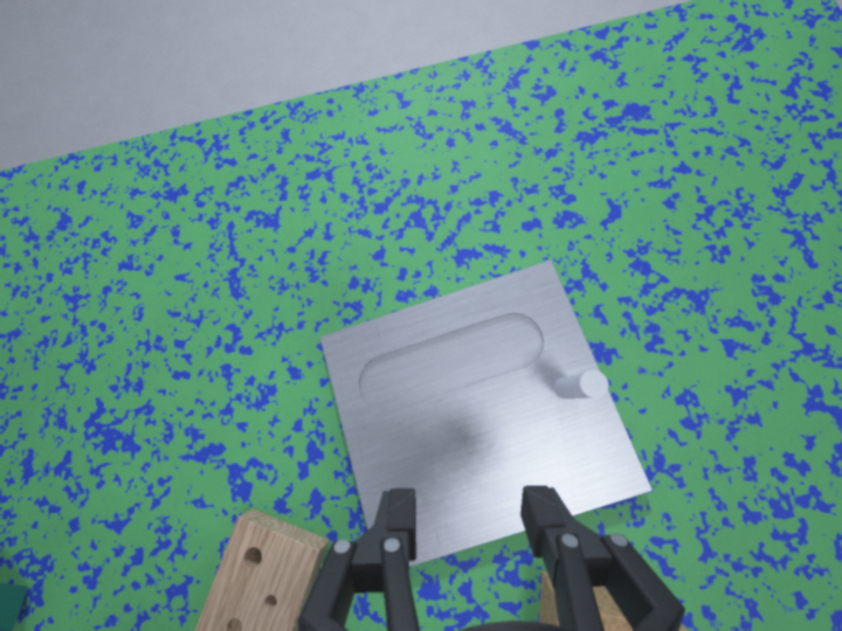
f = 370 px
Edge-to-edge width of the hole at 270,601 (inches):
0.3 inches
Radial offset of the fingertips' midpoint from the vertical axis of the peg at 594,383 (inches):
3.3 inches
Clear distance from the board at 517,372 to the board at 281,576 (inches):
1.2 inches
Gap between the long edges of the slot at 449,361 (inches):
1.6 inches
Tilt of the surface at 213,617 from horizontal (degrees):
0 deg
